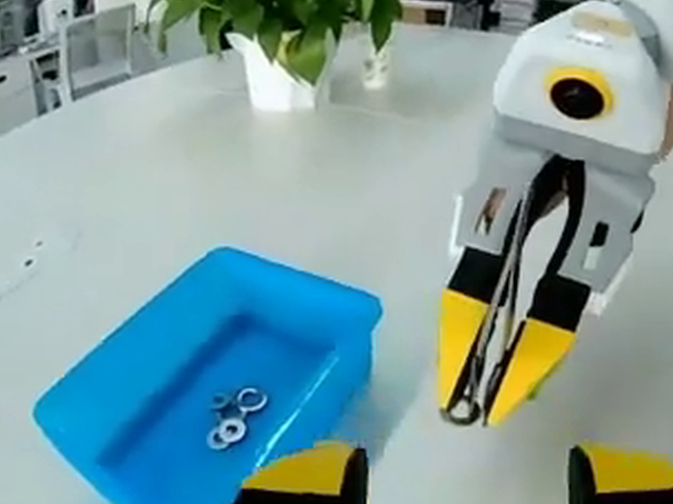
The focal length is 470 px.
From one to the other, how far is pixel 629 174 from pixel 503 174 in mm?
60

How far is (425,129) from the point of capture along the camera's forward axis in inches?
24.34

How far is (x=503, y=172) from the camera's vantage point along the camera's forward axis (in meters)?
0.205

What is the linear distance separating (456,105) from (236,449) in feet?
2.108

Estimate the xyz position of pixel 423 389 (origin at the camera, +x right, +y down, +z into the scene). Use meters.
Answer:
(0.048, 0.080, 0.262)

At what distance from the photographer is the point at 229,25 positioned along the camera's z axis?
2.115ft

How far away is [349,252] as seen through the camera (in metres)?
0.384

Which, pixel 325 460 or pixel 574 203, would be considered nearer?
pixel 325 460

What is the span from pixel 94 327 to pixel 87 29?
8.002 ft

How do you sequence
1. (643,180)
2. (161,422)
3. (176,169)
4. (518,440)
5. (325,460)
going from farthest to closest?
(176,169), (161,422), (518,440), (643,180), (325,460)

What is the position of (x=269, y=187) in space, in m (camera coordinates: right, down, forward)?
(-0.072, -0.066, 0.489)

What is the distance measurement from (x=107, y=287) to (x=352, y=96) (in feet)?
1.800

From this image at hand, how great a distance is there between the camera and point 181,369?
280mm

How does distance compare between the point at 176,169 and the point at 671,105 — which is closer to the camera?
the point at 671,105

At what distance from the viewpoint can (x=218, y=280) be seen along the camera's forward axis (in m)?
0.300

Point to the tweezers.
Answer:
(509, 300)

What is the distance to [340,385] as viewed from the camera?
0.774 ft

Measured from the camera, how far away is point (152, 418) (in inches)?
9.92
